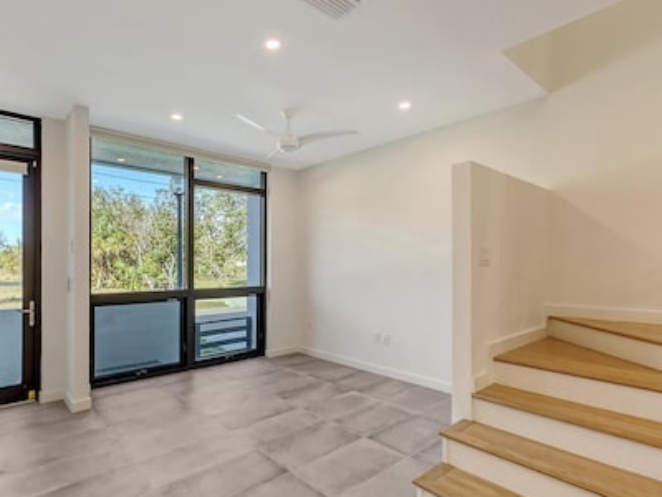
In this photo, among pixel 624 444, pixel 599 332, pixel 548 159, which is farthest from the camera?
pixel 548 159

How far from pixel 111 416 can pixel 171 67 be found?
315cm

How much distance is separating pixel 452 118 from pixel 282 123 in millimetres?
1830

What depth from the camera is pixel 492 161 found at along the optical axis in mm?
4265

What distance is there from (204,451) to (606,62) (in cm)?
469

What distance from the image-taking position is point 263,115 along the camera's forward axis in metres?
3.97

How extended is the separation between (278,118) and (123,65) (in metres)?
1.63

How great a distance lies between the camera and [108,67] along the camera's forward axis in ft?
9.35

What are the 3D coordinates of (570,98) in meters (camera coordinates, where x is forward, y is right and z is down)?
(3.89, 2.11, -1.35)

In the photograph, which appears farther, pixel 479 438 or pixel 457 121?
pixel 457 121

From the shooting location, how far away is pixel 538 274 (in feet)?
12.2

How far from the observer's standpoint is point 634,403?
7.91 feet

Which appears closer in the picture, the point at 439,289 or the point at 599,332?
the point at 599,332

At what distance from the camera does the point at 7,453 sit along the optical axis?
256cm

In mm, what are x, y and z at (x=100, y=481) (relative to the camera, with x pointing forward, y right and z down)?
(2314, -1549, 1552)

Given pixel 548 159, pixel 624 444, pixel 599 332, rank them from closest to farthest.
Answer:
1. pixel 624 444
2. pixel 599 332
3. pixel 548 159

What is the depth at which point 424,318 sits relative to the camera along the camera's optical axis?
4716 mm

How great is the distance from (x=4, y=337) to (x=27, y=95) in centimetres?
238

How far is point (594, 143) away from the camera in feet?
12.4

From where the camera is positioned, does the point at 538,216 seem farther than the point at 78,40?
Yes

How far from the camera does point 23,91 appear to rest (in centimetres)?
314

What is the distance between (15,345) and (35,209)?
1.43 metres

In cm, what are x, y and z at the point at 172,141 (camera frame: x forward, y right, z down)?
(466, -203, -135)
